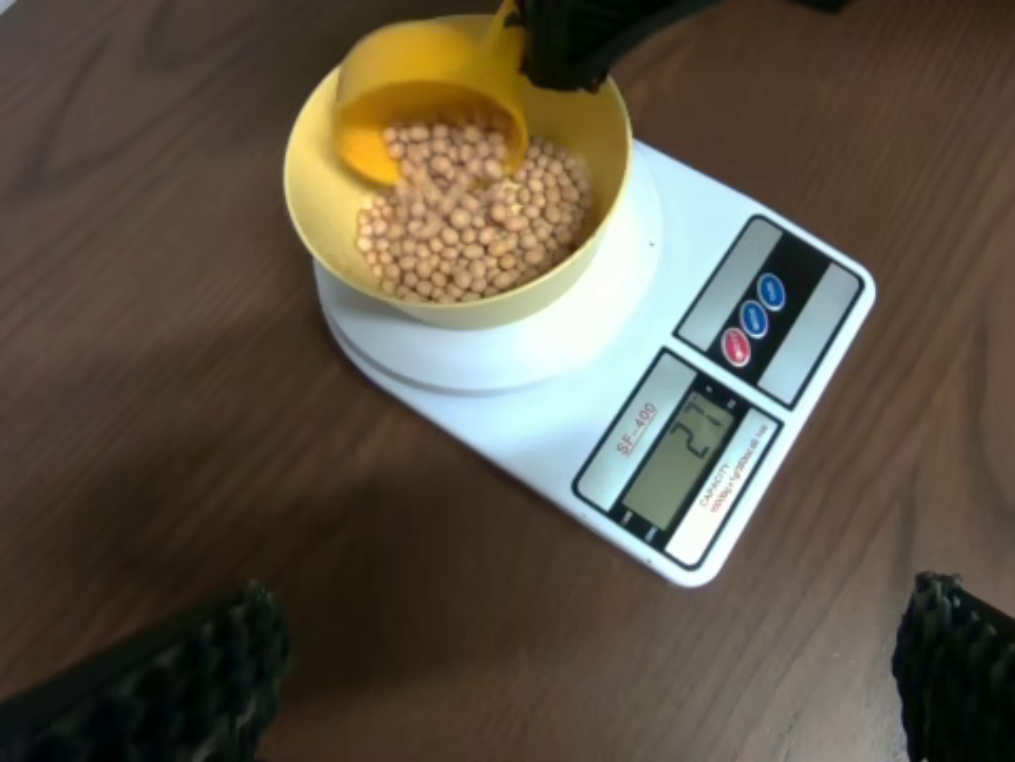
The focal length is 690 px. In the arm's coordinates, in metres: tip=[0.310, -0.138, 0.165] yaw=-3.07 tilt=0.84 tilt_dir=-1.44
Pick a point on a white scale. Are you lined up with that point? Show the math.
White scale: pixel (631, 398)
Spot straight below the gripper: (621, 647)
Gap right in the picture ~ 0.004 m
Gap up in the picture ~ 0.089 m
Picture right, in the arm's axes = (cos(yaw), sin(yaw)) = (cos(-3.07), sin(-3.07)) = (-0.997, -0.072)
Picture up, in the arm's axes = (-sin(yaw), cos(yaw)) = (0.072, -0.997)
Move = gap right * picture right + gap up * picture up = 0.004 * (-0.997, -0.072) + 0.089 * (0.072, -0.997) = (0.002, -0.089) m
New position = tip + move = (0.310, -0.138) + (0.002, -0.089) = (0.312, -0.227) m
Distance to move = sqrt(0.002**2 + (-0.089)**2) = 0.089 m
Lined up (within 0.02 m)? 0.089 >= 0.02, so no
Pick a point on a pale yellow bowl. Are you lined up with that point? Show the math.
Pale yellow bowl: pixel (580, 119)
Spot straight below the gripper: (621, 647)
Gap right in the picture ~ -0.014 m
Gap up in the picture ~ 0.183 m
Picture right, in the arm's axes = (cos(yaw), sin(yaw)) = (cos(-3.07), sin(-3.07)) = (-0.997, -0.072)
Picture up, in the arm's axes = (-sin(yaw), cos(yaw)) = (0.072, -0.997)
Move = gap right * picture right + gap up * picture up = -0.014 * (-0.997, -0.072) + 0.183 * (0.072, -0.997) = (0.027, -0.181) m
New position = tip + move = (0.310, -0.138) + (0.027, -0.181) = (0.337, -0.319) m
Distance to move = sqrt(0.027**2 + (-0.181)**2) = 0.183 m
Lined up (within 0.02 m)? 0.183 >= 0.02, so no
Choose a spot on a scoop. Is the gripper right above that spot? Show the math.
Scoop: pixel (419, 73)
Spot straight below the gripper: (621, 647)
Gap right in the picture ~ -0.071 m
Gap up in the picture ~ 0.194 m
Picture right, in the arm's axes = (cos(yaw), sin(yaw)) = (cos(-3.07), sin(-3.07)) = (-0.997, -0.072)
Picture up, in the arm's axes = (-sin(yaw), cos(yaw)) = (0.072, -0.997)
Move = gap right * picture right + gap up * picture up = -0.071 * (-0.997, -0.072) + 0.194 * (0.072, -0.997) = (0.085, -0.188) m
New position = tip + move = (0.310, -0.138) + (0.085, -0.188) = (0.395, -0.326) m
Distance to move = sqrt(0.085**2 + (-0.188)**2) = 0.206 m
Lined up (within 0.02 m)? 0.206 >= 0.02, so no
